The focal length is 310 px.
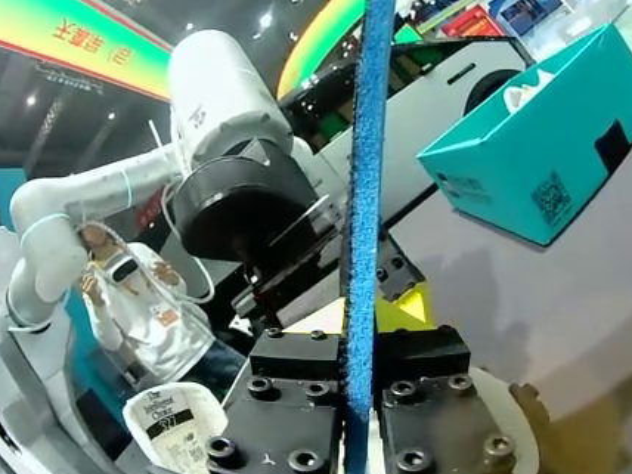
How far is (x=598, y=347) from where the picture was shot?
0.135 m

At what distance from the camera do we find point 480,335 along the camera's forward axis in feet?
0.838

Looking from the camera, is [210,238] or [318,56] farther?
[318,56]

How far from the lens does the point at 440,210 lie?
0.683 metres

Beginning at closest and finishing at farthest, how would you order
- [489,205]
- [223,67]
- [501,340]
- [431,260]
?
1. [501,340]
2. [223,67]
3. [489,205]
4. [431,260]

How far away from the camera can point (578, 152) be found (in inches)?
9.41

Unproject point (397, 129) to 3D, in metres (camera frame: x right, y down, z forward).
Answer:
(0.660, -0.874, 2.378)

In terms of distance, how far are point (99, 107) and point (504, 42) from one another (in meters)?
7.140

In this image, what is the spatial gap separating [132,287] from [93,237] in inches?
11.04

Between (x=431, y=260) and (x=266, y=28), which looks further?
(x=266, y=28)

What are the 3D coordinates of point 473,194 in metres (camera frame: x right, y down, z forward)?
(0.222, -0.056, 0.401)

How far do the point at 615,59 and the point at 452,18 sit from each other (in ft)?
24.881

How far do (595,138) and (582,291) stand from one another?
18.8 centimetres

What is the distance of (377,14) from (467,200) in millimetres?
460

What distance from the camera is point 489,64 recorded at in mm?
2138

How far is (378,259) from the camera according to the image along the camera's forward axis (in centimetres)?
18.5

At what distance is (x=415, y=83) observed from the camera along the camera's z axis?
2.271 metres

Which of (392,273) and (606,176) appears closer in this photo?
(392,273)

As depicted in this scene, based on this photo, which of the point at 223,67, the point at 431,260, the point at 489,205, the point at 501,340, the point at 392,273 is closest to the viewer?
the point at 392,273

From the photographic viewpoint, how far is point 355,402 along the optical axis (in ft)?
0.253

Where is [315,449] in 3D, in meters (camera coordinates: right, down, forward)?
(-0.002, 0.046, 0.056)

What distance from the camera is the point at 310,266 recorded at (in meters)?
0.218

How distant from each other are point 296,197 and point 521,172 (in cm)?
22.4
